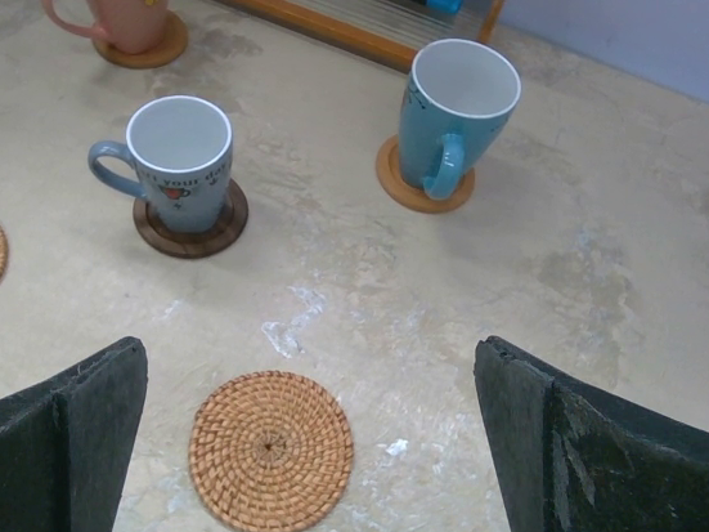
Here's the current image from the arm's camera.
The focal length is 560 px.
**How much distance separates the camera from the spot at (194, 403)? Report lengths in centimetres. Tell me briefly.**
From the viewpoint of this photo, the spot at (194, 403) is 36.7 cm away.

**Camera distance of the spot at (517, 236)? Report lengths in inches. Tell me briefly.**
From where the picture was taken, the spot at (517, 236) is about 19.3 in away.

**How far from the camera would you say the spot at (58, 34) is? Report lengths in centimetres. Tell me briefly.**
The spot at (58, 34) has a depth from the camera of 52.3 cm.

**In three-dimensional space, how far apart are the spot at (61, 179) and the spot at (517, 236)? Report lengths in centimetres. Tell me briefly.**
Straight-line distance, the spot at (61, 179) to the spot at (517, 236): 38.3 cm.

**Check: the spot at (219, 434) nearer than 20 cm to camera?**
no

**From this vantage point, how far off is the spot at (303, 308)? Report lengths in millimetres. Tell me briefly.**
Relative to the camera, the spot at (303, 308) sits at a depth of 419 mm.

